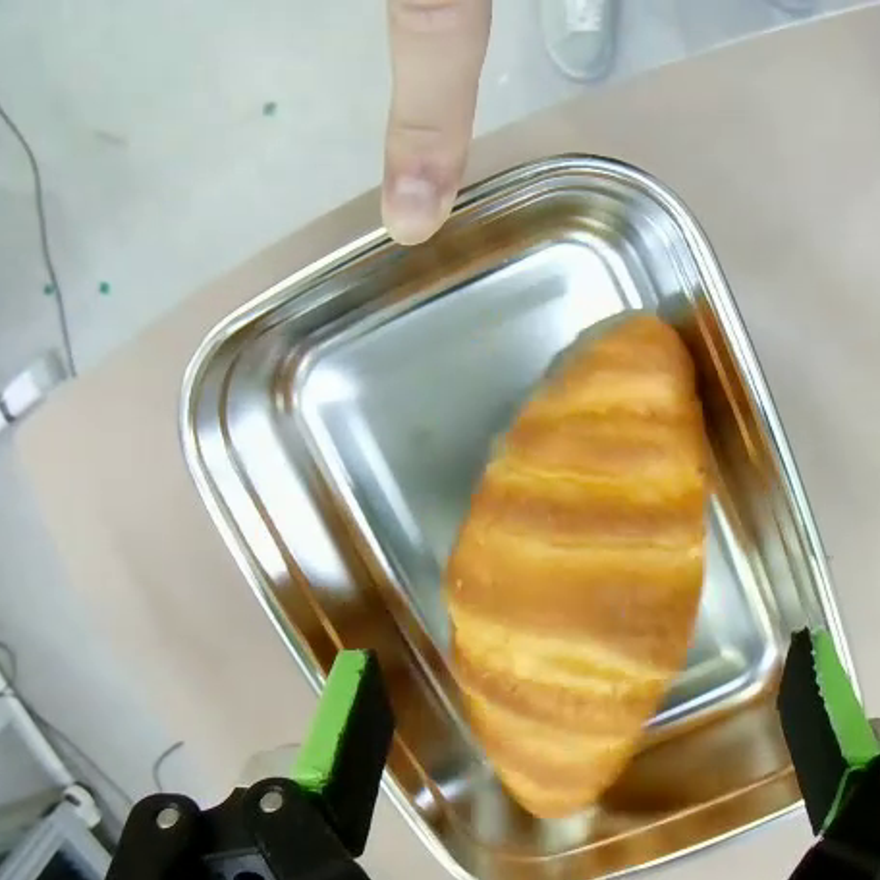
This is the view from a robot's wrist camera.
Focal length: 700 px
1. Could you tell me the width of the bread? Measure in m.
0.063 meters
2. I want to know how far the bread is from the camera. Measure in m.
0.166 meters
3. The container at x=263, y=386 and the bread at x=581, y=560: distance? Measure in m.
0.097 meters
